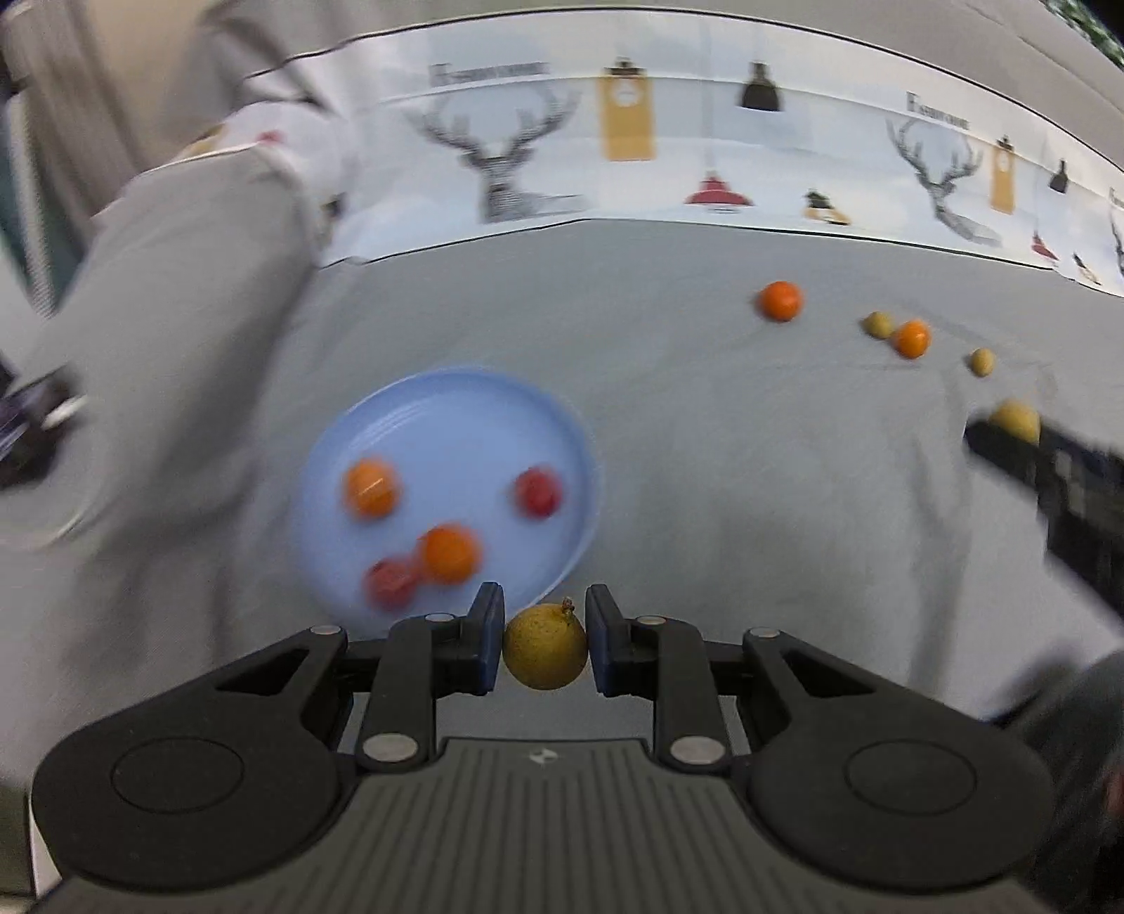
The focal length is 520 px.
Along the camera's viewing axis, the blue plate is 37 centimeters out.
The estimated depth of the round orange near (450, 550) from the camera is 30 centimeters.
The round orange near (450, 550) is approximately 4 centimeters in width.
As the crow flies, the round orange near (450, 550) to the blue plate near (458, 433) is 10 centimeters.
